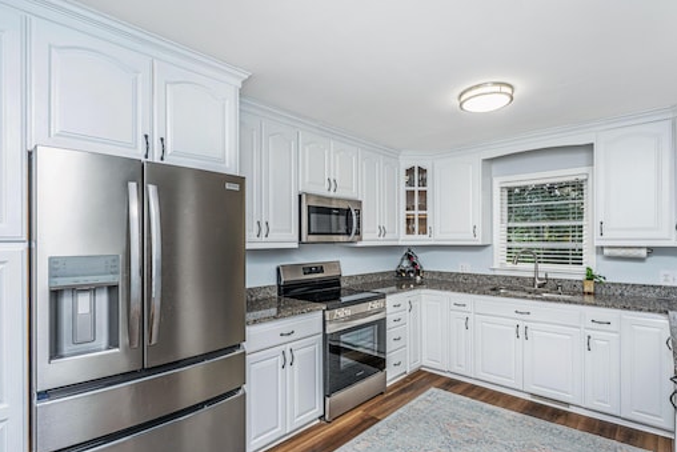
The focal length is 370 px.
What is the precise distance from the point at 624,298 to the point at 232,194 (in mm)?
3200

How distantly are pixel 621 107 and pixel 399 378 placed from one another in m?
2.96

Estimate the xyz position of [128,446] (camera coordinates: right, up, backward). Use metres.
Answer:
(-0.90, -0.95, -1.63)

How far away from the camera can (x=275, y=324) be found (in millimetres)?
2458

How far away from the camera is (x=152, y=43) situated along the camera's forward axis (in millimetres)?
1953

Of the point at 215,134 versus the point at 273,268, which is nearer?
the point at 215,134

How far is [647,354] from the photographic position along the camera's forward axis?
247cm

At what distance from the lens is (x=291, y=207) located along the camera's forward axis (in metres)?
3.02

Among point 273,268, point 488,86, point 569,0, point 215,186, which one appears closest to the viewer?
point 569,0

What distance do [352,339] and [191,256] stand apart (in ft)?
5.22

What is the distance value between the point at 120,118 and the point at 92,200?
0.48m

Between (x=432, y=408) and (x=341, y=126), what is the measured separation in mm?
2526

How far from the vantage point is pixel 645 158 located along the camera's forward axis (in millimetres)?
2776

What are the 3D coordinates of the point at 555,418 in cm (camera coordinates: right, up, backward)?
(171, -152, -275)

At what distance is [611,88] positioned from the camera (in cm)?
236

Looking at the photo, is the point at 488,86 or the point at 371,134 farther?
the point at 371,134

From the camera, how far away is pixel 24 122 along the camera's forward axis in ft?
5.25

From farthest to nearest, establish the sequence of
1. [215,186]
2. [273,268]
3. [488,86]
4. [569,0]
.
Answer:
1. [273,268]
2. [488,86]
3. [215,186]
4. [569,0]

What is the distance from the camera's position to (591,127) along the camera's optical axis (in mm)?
3048

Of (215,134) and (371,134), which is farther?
(371,134)

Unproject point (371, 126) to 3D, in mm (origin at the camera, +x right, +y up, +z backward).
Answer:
(300, 878, -3305)

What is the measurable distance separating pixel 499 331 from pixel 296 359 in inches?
73.8

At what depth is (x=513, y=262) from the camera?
3850 millimetres
